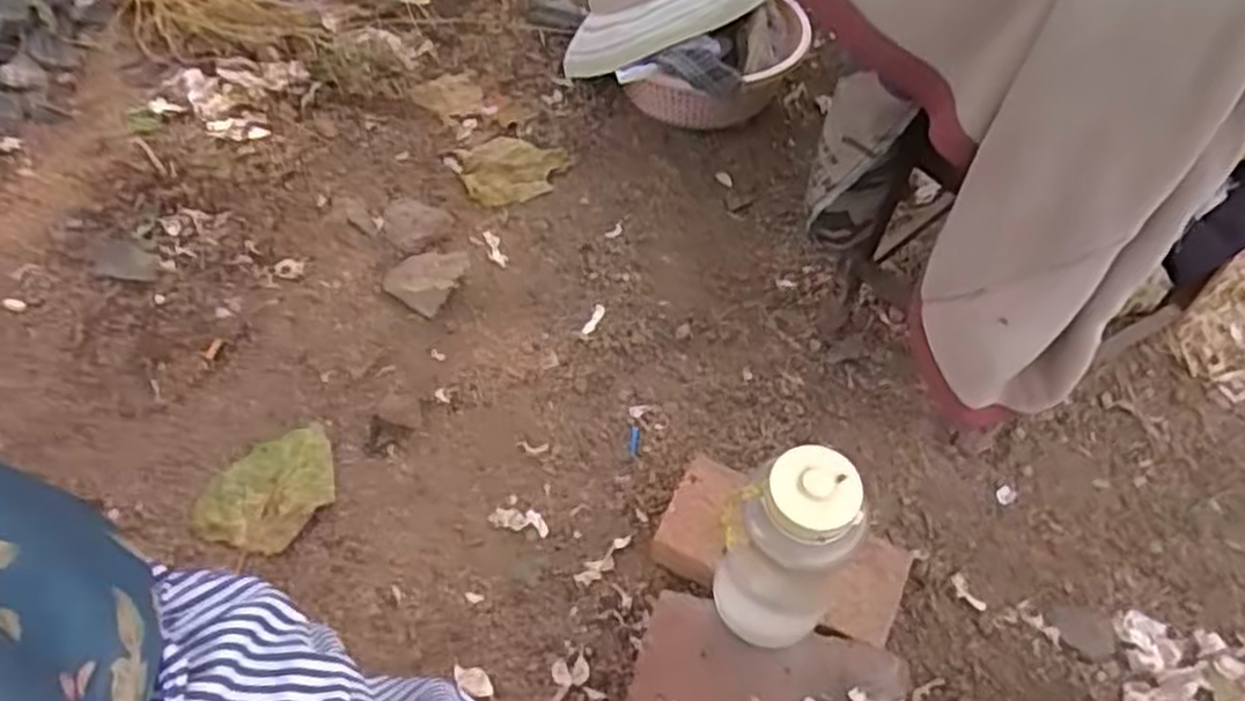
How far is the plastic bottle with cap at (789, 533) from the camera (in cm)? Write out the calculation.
Edge pixels: (833, 449), (737, 636)
Physical span ≈ 17.0 cm
Apparent span = √((833 − 737)² + (636 − 449)²) = 210 px
Focal length ≈ 840 px
Distance = focal length × physical span / apparent span = 840 × 17.0 / 210 = 68.0 cm
